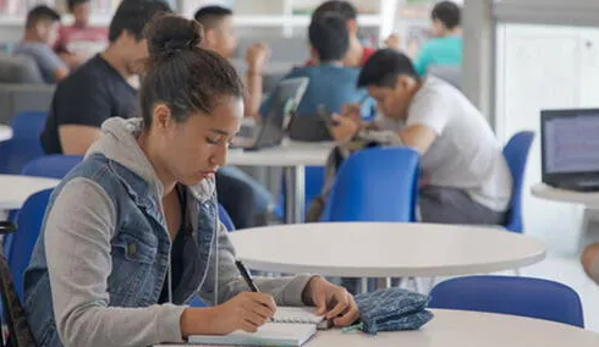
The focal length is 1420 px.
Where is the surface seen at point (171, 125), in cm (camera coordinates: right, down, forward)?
(-21, -8, 235)

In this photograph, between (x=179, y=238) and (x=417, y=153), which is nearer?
(x=179, y=238)

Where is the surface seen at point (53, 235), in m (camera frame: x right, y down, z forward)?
(-0.39, 0.10, 2.25)

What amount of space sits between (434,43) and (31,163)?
6.24 metres

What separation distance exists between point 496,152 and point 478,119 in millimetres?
147

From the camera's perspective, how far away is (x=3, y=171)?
630 cm

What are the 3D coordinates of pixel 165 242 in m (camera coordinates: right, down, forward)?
(-0.23, 0.12, 2.40)

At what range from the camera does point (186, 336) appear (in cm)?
223

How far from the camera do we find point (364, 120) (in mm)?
6458

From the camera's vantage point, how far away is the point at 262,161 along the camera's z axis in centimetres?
537

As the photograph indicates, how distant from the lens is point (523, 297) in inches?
106

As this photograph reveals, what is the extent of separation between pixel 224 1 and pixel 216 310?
11.0 meters

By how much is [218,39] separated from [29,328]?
460 cm

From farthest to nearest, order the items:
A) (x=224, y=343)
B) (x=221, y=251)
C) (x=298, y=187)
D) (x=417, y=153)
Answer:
(x=298, y=187)
(x=417, y=153)
(x=221, y=251)
(x=224, y=343)

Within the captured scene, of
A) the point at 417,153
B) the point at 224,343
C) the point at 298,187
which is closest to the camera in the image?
the point at 224,343

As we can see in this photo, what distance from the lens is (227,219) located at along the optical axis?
3.42 m

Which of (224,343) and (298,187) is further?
(298,187)

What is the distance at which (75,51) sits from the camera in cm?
1119

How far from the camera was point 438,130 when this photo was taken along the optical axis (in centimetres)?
530

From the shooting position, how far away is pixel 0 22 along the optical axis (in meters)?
12.2

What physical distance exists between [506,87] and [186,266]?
478 centimetres

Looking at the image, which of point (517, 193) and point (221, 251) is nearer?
point (221, 251)

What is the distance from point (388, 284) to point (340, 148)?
65.9 inches
